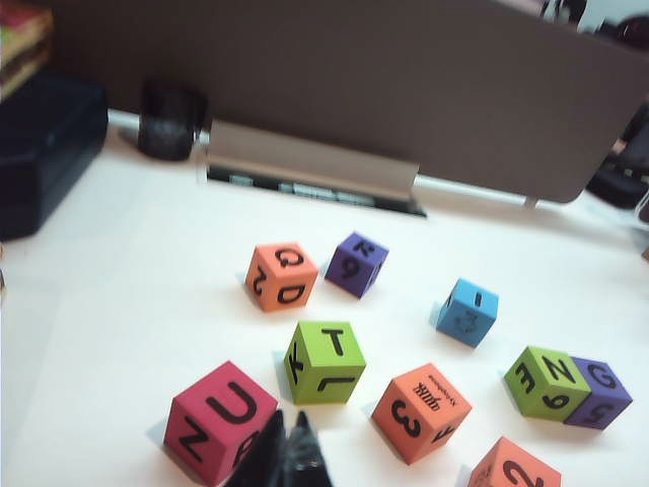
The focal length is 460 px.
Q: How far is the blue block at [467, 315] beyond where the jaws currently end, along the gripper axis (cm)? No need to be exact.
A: 35 cm.
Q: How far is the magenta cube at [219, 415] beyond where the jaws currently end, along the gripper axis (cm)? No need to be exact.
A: 14 cm.
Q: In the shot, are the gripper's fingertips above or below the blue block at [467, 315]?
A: Below.
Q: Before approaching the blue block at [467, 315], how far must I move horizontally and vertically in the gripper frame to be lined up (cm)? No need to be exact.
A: Right: 16 cm, down: 24 cm.
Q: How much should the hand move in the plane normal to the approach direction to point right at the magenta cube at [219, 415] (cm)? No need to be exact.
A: Left: 7 cm, down: 16 cm.
